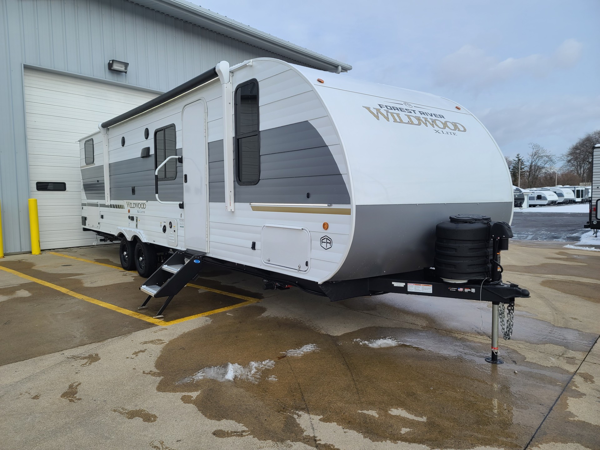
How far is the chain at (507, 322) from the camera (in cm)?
359.4
